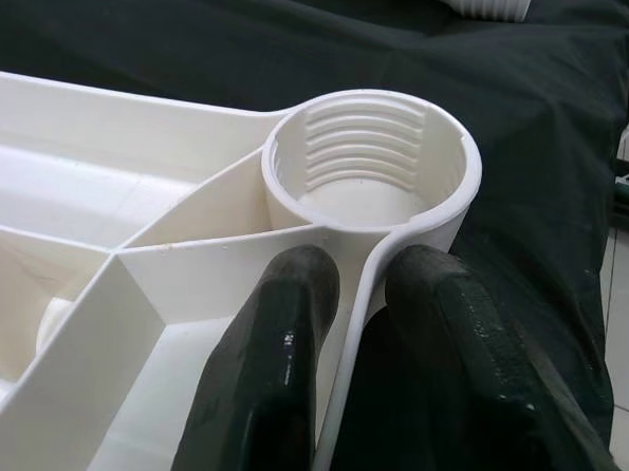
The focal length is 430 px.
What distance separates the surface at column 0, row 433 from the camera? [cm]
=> ~9.0 centimeters
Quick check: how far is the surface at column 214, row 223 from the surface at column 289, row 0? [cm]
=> ~13.9 centimeters
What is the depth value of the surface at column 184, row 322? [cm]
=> ~13.5 centimeters
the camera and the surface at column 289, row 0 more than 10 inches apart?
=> no
